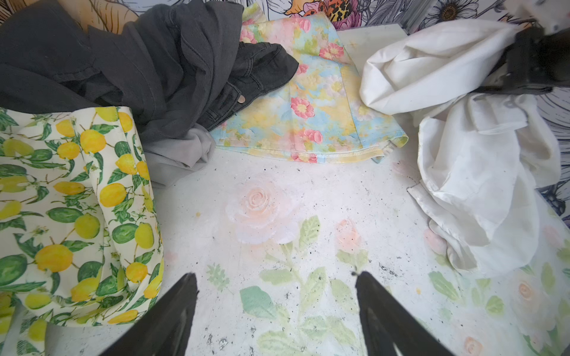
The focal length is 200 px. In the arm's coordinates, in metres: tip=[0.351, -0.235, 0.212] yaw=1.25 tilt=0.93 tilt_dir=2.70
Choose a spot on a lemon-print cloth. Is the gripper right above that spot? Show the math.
Lemon-print cloth: at (82, 263)
Going straight down, the gripper lands at: (252, 280)
Gap right in the picture ≈ -0.164 m
Gap up in the picture ≈ 0.016 m
Picture right, in the arm's axes = (cos(yaw), sin(yaw)) = (cos(1.25), sin(1.25)) = (0.315, 0.949)
Picture up, in the arm's axes = (-sin(yaw), cos(yaw)) = (-0.949, 0.315)
Move = gap right · picture right + gap up · picture up = -0.164 · (0.315, 0.949) + 0.016 · (-0.949, 0.315) = (-0.067, -0.151) m
Target = tip + move = (0.351, -0.235) + (-0.067, -0.151) = (0.284, -0.386) m
Distance to move = √((-0.067)² + (-0.151)²) = 0.165 m
Lined up (within 0.02 m)? 0.165 ≥ 0.02, so no
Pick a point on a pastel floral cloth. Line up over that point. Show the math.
Pastel floral cloth: at (311, 122)
Going straight down, the gripper lands at: (252, 280)
Gap right in the picture ≈ 0.101 m
Gap up in the picture ≈ 0.253 m
Picture right, in the arm's axes = (cos(yaw), sin(yaw)) = (cos(1.25), sin(1.25)) = (0.315, 0.949)
Picture up, in the arm's axes = (-sin(yaw), cos(yaw)) = (-0.949, 0.315)
Move = gap right · picture right + gap up · picture up = 0.101 · (0.315, 0.949) + 0.253 · (-0.949, 0.315) = (-0.208, 0.176) m
Target = tip + move = (0.351, -0.235) + (-0.208, 0.176) = (0.143, -0.059) m
Distance to move = √((-0.208)² + 0.176²) = 0.272 m
Lined up already (within 0.02 m)? 0.272 ≥ 0.02, so no
